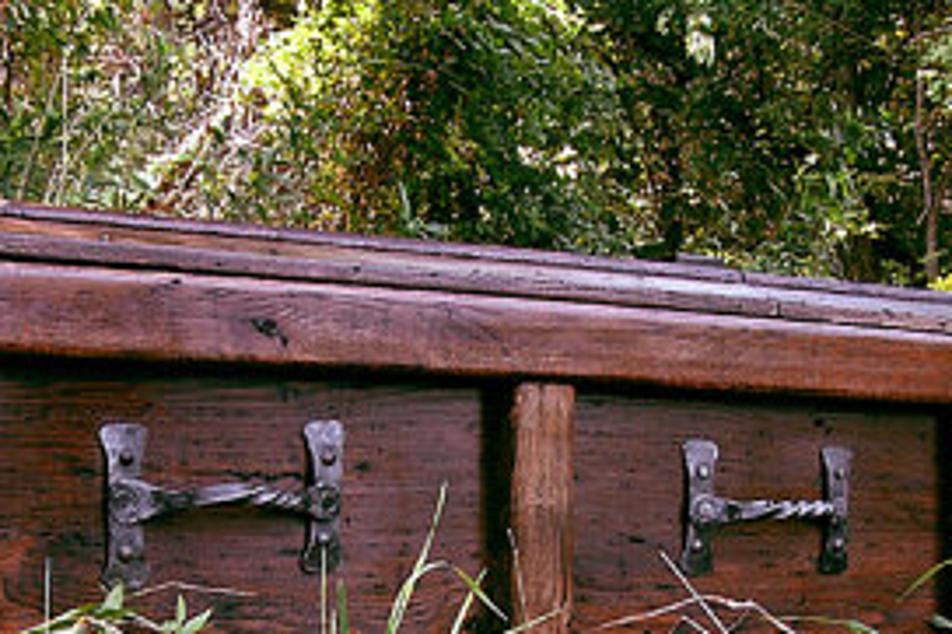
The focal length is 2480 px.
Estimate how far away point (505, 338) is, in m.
2.703
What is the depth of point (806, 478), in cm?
299.0
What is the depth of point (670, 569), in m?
2.871
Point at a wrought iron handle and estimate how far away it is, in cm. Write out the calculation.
Pixel: (162, 502)
Edges: (103, 506), (341, 492)
Size in the image = √((341 - 103)² + (506 - 492)²) = 238 px
Real size ≈ 24.0 cm
Distance = focal length × real size / size in the image = 2480 × 24.0 / 238 = 250.1 cm
